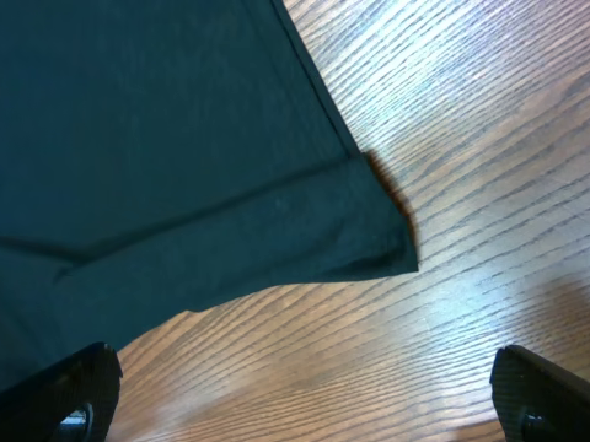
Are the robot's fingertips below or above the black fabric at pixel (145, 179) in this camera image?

below

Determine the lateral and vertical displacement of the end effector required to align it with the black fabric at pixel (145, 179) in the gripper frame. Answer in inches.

left by 5.1 in, then down by 1.3 in

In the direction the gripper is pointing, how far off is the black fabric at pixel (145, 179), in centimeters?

23.0 cm

